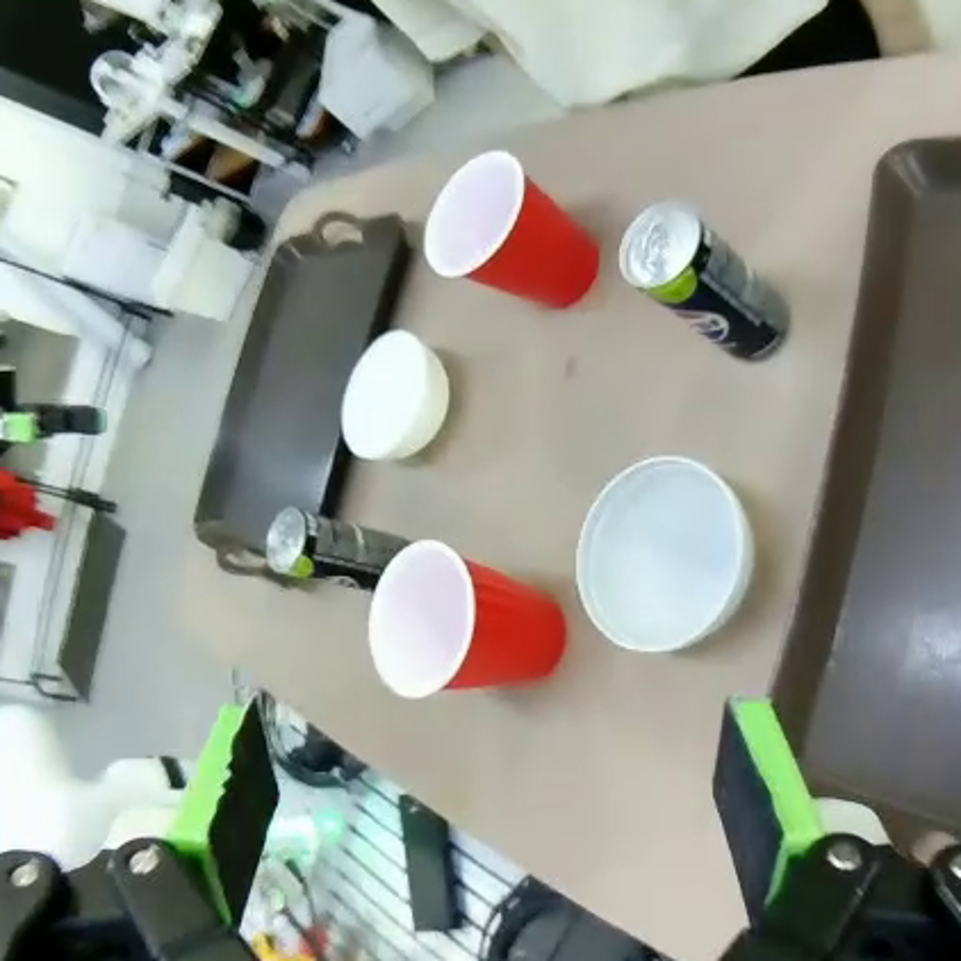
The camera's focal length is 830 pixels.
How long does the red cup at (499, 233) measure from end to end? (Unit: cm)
12.6 centimetres.
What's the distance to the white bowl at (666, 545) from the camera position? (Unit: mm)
507 millimetres.
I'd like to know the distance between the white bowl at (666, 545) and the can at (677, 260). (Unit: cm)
18.2 centimetres.
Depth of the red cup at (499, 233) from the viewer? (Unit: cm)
54.4 centimetres.
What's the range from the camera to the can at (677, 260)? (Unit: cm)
41.0 centimetres.
